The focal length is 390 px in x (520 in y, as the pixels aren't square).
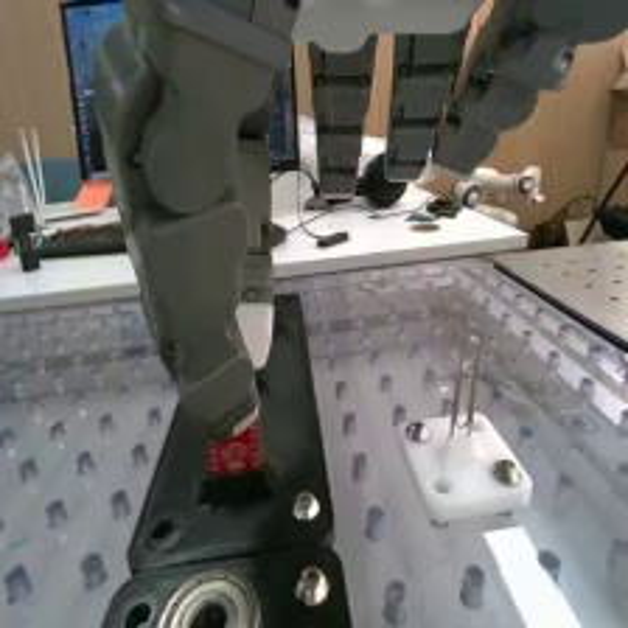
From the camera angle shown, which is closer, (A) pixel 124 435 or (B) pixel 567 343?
(A) pixel 124 435

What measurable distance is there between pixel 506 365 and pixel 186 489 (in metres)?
0.175

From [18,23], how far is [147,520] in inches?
126.00

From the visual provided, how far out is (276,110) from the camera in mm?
911

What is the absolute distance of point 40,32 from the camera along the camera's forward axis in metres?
2.394

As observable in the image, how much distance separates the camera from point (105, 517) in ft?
0.489

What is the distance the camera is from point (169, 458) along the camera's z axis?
0.158m

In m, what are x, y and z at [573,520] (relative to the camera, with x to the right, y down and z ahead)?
(0.089, 0.055, 0.133)

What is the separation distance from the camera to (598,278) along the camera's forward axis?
311 mm

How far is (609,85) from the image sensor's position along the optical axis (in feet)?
8.848

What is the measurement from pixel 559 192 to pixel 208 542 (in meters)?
3.354

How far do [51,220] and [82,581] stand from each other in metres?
1.296

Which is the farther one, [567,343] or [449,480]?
[567,343]

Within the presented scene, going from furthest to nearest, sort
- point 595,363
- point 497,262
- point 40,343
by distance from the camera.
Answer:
point 497,262
point 40,343
point 595,363

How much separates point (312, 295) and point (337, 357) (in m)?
0.094

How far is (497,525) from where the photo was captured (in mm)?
133

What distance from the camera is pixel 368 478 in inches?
6.15

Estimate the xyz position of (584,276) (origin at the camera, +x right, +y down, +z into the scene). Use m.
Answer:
(0.223, -0.023, 0.319)

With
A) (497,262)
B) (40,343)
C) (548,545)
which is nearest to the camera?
(548,545)

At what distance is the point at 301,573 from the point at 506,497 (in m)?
0.075

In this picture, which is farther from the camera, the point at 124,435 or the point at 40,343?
the point at 40,343

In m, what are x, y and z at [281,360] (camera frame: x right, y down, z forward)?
(-0.021, 0.021, 0.220)

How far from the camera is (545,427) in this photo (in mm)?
173
